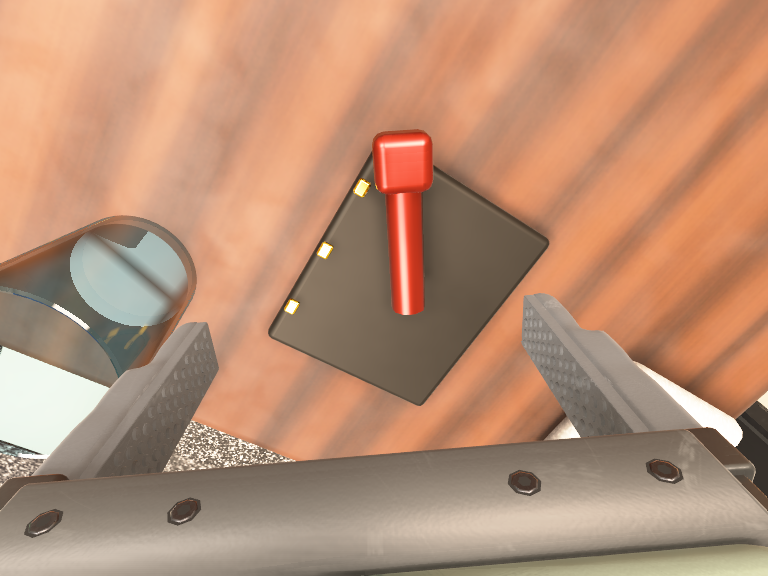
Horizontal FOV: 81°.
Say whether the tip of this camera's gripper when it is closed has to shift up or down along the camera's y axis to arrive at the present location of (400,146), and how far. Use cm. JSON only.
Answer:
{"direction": "up", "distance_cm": 7.1}

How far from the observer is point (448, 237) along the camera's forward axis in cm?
21.9

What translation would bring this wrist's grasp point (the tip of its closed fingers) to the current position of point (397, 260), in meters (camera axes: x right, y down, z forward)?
(0.012, -0.028, 0.036)

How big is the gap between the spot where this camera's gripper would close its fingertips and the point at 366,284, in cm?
6.7

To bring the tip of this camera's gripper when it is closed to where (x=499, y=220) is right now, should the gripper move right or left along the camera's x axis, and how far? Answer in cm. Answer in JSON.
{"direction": "right", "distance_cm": 6.1}

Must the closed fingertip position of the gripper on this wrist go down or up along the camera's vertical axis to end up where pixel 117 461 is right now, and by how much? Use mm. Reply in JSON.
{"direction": "down", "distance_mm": 22}

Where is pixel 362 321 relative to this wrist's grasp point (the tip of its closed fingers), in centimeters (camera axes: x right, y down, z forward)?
(-0.6, 0.1, 7.4)

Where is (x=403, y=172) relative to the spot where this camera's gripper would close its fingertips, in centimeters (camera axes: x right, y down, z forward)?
(1.3, -6.2, 1.6)

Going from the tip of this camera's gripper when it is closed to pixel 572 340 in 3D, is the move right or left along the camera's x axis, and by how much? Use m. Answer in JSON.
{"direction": "right", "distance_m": 0.059}

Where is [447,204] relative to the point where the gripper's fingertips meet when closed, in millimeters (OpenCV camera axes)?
(36, -55, 49)

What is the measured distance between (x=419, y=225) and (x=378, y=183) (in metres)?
0.03

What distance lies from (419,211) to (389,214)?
0.50 inches

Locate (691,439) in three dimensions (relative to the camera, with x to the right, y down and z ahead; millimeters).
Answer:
(49, 24, 72)

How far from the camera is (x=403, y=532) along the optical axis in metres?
0.06

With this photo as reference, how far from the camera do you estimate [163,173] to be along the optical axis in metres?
0.21

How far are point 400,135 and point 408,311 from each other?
78 mm

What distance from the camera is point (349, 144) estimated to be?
0.676 ft

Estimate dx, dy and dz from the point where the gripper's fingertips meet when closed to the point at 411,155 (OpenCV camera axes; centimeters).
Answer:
(1.6, -6.8, 1.3)

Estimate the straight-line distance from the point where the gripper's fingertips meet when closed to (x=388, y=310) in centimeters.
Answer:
7.2

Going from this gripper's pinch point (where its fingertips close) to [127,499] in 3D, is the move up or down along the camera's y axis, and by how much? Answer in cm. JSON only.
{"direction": "down", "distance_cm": 1.7}
